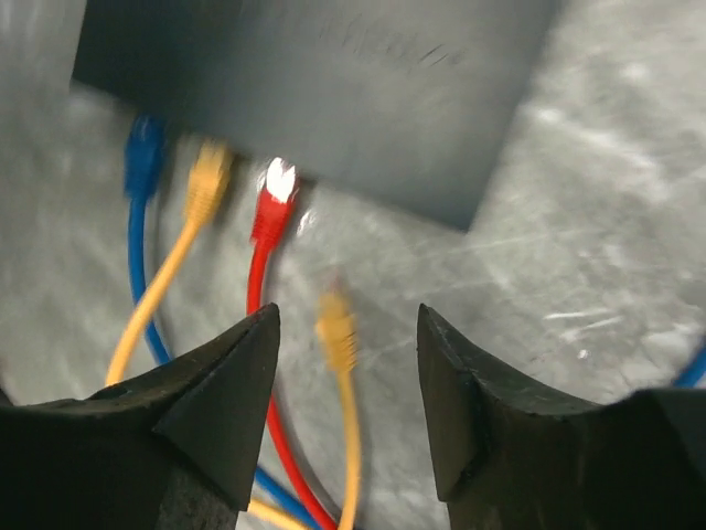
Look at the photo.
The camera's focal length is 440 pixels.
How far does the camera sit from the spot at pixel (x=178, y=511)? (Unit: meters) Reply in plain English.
Along the camera's viewing axis, the spot at pixel (x=178, y=511) is 0.075 m out.
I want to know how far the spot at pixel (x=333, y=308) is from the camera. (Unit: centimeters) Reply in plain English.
The depth of the spot at pixel (x=333, y=308) is 19.1 cm.
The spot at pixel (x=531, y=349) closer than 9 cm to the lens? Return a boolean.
false
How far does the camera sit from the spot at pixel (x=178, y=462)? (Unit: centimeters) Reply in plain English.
Seen from the camera, the spot at pixel (x=178, y=462) lies at a depth of 7.0 cm.
